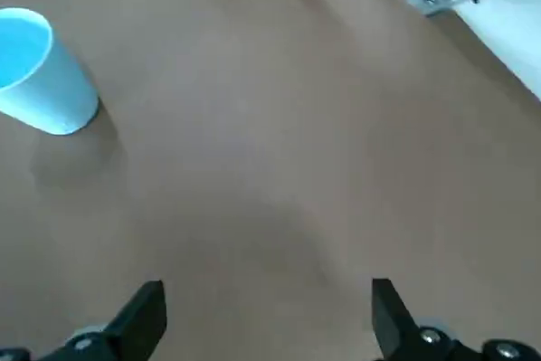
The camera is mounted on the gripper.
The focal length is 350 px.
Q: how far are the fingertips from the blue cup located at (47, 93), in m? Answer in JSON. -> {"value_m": 0.239}
